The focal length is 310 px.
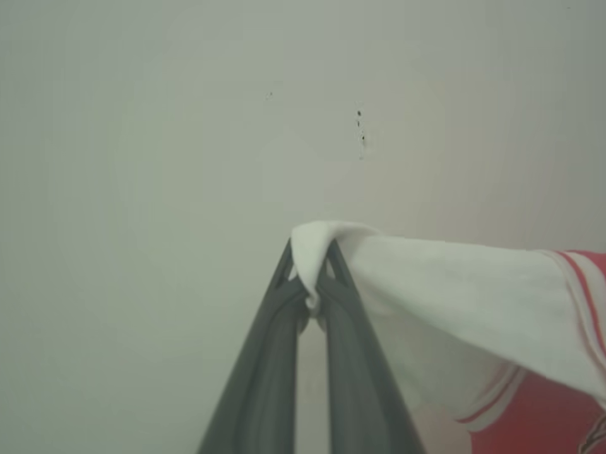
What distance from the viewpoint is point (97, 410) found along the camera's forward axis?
1.013 feet

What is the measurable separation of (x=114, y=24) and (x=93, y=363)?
1.209 feet

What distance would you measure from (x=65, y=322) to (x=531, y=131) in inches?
21.26

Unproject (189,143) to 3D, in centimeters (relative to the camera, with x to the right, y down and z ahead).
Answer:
(-10.8, -8.0, 29.8)

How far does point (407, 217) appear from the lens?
316mm

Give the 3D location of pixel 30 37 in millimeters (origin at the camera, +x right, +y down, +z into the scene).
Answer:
(-308, -214, 341)

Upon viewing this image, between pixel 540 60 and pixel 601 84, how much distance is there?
0.357 ft

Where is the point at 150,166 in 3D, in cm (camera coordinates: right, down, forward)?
(-14.4, -5.8, 29.7)

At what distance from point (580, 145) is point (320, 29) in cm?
35.7

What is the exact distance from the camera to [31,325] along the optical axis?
0.985 feet

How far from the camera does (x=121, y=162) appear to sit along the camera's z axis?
296 mm

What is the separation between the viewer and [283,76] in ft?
0.981

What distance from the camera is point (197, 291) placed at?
1.009 feet

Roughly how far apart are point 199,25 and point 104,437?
0.442 metres

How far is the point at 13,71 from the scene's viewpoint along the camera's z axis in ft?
1.083

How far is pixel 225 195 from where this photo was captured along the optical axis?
303 millimetres

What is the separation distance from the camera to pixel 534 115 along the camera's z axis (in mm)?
354

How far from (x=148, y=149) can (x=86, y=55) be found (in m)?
0.162
